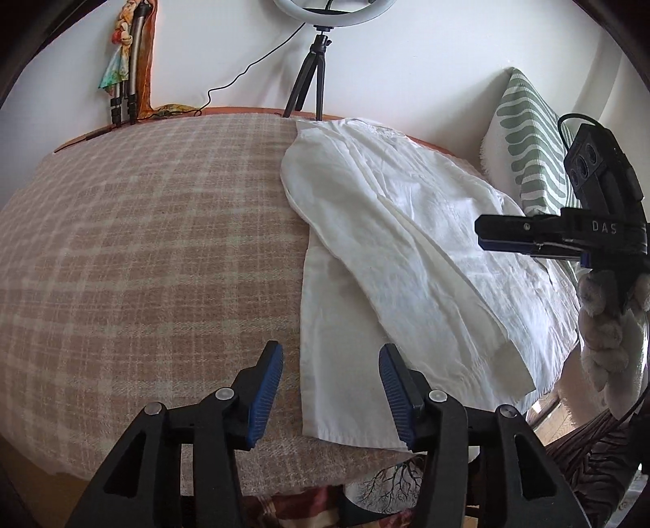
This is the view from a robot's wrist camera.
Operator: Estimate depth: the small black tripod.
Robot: Around 37.8 cm.
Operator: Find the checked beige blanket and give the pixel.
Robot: <154, 260>
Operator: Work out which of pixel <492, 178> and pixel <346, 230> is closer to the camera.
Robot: Pixel <346, 230> sits closer.
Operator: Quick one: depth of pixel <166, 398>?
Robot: Its depth is about 11.9 cm.
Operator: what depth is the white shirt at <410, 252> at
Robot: Close to 22.5 cm.
